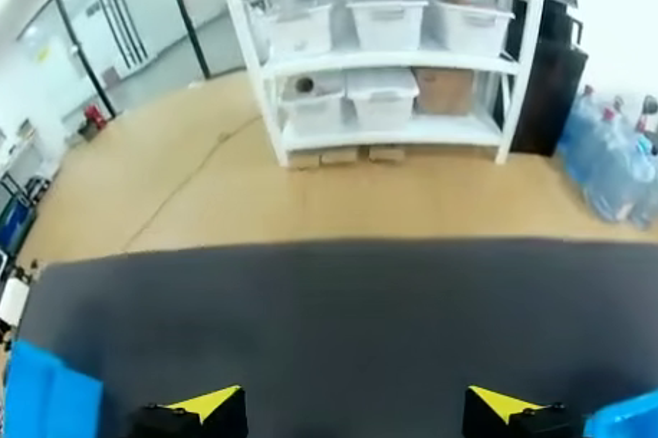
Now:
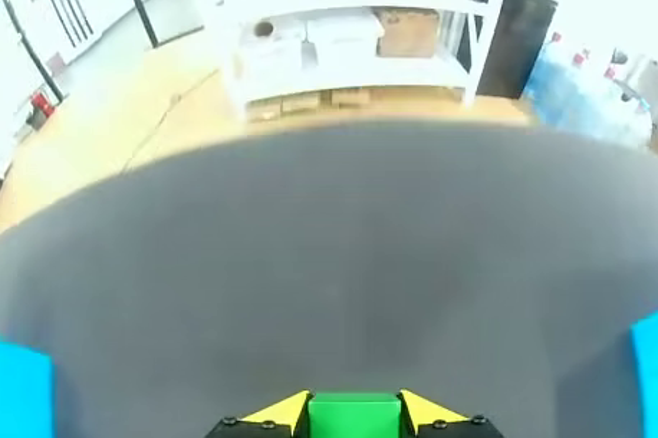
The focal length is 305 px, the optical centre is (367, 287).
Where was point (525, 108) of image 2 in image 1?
[556, 165]
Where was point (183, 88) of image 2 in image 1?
[231, 127]
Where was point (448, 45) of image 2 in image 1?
[484, 100]
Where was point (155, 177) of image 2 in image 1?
[193, 265]
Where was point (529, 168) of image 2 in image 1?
[484, 285]
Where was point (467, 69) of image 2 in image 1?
[501, 127]
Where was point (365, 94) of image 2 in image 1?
[401, 150]
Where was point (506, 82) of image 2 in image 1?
[539, 138]
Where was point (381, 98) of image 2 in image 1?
[416, 155]
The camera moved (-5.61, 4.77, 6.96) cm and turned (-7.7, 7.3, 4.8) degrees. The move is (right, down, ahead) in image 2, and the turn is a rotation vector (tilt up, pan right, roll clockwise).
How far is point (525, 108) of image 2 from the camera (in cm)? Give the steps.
Same point in image 1: (556, 165)
Lens distortion: too large to triangulate
Estimated depth ≈ 125.9 cm
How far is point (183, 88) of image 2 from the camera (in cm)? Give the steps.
Same point in image 1: (231, 127)
Lens distortion: too large to triangulate
Estimated depth ≈ 131.5 cm
